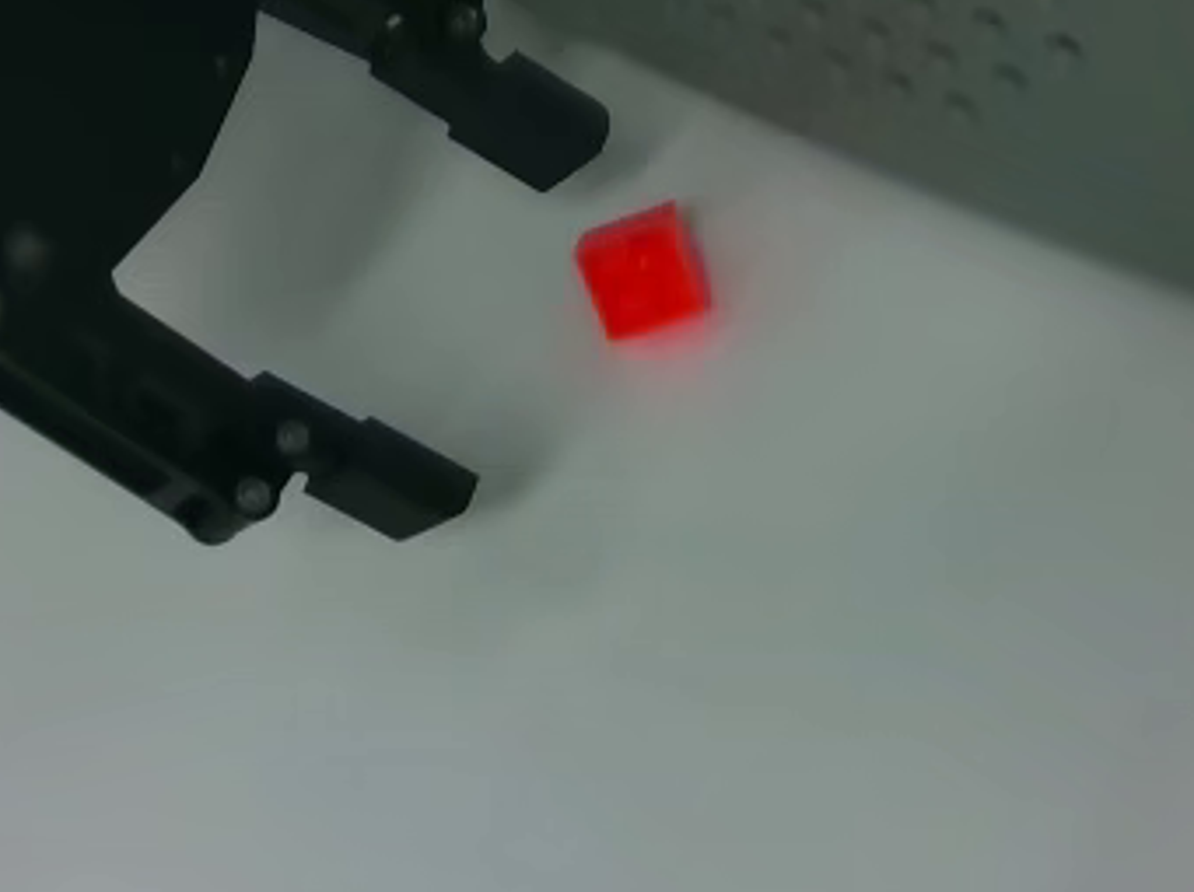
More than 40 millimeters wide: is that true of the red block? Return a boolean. false
